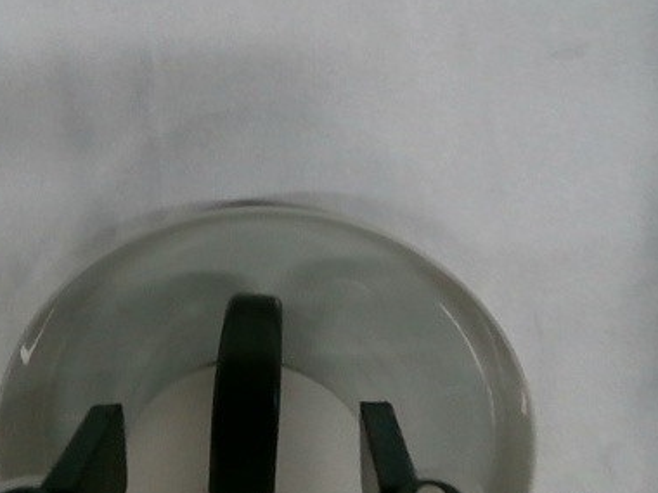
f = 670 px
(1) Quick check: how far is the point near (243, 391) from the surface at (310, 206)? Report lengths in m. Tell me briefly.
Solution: My estimate is 0.079 m.
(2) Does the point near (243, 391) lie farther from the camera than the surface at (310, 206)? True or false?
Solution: False.
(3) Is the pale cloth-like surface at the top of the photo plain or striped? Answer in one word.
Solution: Plain
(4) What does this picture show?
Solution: A shiny, round, pale grey dish sits on a whitish surface, with black gripper parts reaching over it from the bottom of the view.
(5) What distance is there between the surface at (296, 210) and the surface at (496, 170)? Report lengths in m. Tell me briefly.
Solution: Roughly 0.067 m.
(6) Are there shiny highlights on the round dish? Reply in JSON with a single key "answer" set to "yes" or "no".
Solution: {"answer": "yes"}
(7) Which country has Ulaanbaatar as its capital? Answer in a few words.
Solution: Mongolia
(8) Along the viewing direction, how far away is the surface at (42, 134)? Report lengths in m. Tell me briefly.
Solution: The camera is 0.213 m from the surface at (42, 134).
